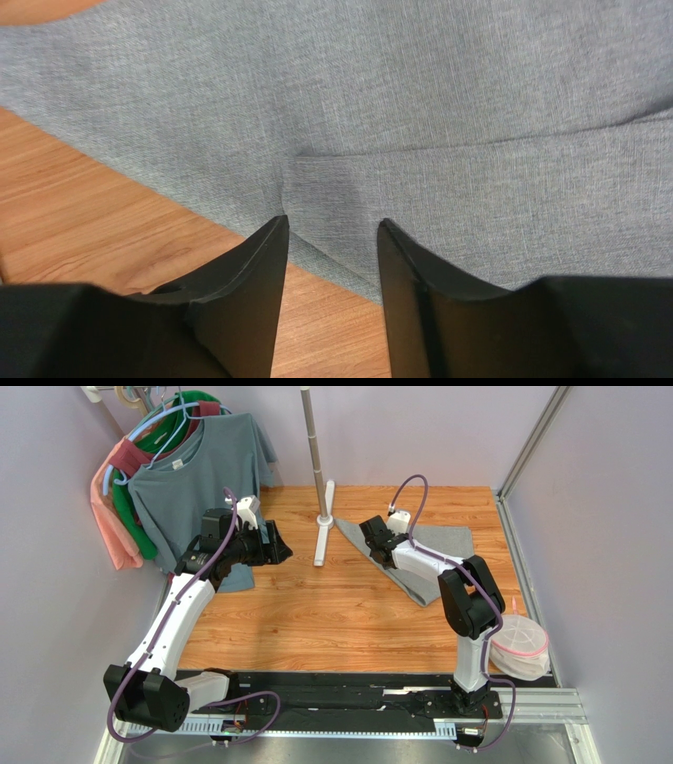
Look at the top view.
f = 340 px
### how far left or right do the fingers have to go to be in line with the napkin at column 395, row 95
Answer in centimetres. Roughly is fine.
4 centimetres right

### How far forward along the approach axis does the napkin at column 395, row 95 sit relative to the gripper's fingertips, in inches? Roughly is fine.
3 inches

